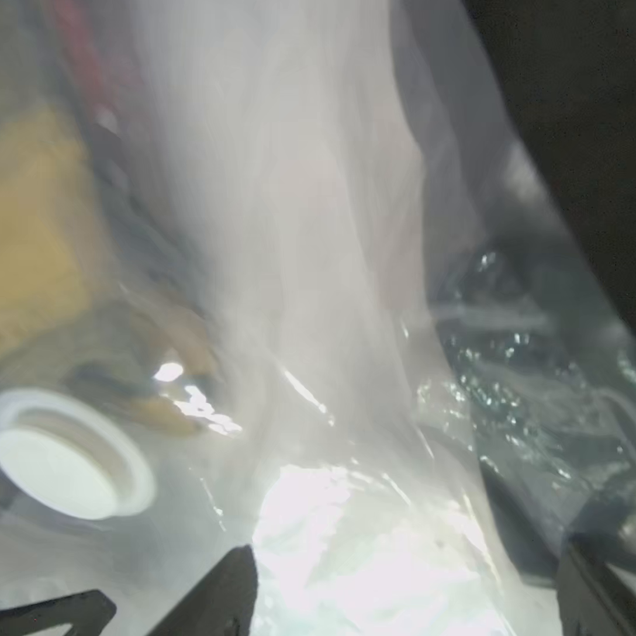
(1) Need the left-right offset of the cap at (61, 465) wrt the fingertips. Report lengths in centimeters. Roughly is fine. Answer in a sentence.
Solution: The TCP must translate sideways to align with the cap at (61, 465), by 11 cm left.
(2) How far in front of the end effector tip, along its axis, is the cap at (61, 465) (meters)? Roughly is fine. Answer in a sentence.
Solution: Moving straight along its axis, the tool tip reaches the level of the cap at (61, 465) after 0.04 m.
